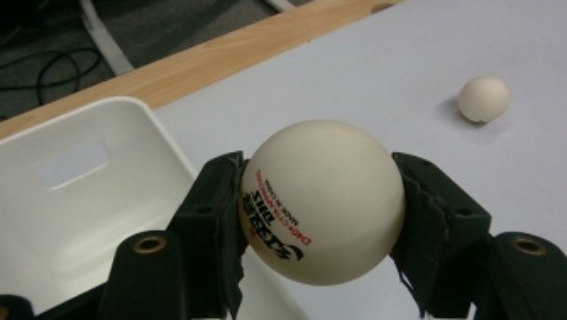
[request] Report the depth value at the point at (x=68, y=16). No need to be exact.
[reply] Approx. 164 centimetres.
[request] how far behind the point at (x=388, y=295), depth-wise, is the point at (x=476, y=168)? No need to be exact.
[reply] Approx. 7 centimetres.
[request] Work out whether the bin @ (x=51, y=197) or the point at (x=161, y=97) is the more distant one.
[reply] The point at (x=161, y=97).
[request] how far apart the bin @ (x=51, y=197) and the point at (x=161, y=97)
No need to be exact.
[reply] Approx. 19 centimetres.
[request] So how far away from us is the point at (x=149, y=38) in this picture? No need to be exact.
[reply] Approx. 152 centimetres.
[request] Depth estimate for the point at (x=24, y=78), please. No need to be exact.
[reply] Approx. 137 centimetres.
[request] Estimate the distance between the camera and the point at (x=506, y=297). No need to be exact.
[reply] Approx. 6 centimetres.
